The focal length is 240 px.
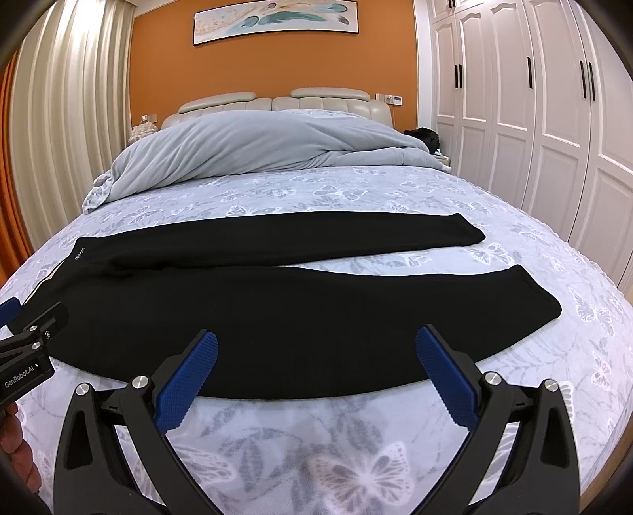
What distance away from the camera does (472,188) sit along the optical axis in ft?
2.454

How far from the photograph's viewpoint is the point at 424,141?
5.604ft

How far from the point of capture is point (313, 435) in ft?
0.469

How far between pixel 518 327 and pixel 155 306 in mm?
433

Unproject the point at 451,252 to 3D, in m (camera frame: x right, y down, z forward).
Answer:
(0.226, -0.008, 0.359)

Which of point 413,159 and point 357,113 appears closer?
point 413,159

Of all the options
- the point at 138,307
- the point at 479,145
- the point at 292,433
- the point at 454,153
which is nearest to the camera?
the point at 292,433

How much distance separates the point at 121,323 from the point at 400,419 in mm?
305

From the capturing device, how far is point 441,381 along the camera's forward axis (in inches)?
3.23

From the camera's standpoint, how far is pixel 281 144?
859 mm

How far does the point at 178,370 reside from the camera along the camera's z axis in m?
0.075

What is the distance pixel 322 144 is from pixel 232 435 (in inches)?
38.91

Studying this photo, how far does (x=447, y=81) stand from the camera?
1.452 metres

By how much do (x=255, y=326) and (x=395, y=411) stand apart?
0.151 m

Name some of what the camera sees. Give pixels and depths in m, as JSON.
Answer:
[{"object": "bunched light grey duvet", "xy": [257, 147], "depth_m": 0.838}, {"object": "cream padded headboard", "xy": [277, 104], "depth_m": 1.544}]

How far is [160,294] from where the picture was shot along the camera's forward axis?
0.260m

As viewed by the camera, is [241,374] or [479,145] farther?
[479,145]

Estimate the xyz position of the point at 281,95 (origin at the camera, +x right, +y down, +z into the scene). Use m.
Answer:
(-0.270, -1.295, 1.634)
